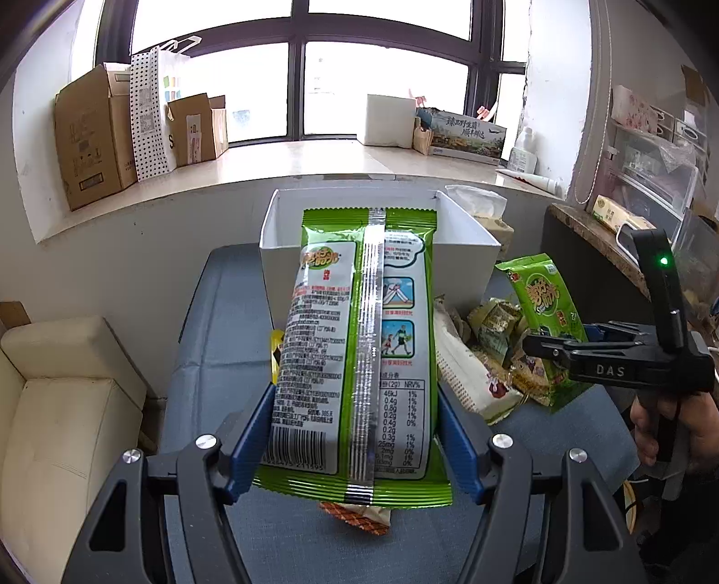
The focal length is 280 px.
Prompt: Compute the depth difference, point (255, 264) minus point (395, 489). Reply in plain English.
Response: 383 mm, approximately.

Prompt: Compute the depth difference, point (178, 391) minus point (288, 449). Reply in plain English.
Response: 166 mm, approximately.

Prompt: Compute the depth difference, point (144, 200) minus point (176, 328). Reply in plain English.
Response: -189 mm, approximately.

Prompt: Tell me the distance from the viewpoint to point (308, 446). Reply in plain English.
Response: It's about 89 mm away.

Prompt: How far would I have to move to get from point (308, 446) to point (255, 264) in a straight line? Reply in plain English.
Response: They're about 422 mm apart.

